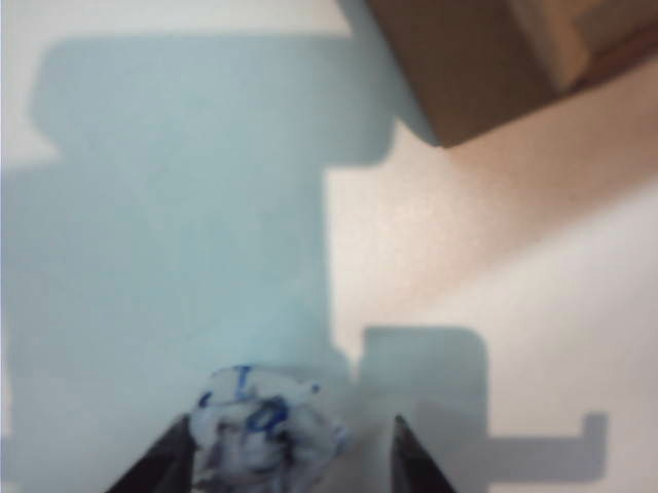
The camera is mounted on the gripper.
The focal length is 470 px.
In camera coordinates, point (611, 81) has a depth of 0.109 metres.
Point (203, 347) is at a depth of 0.121 metres.
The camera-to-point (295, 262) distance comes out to 0.117 metres.
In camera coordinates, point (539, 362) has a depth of 0.119 metres.
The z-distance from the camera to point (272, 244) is 0.116 metres.
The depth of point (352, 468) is 0.124 metres.
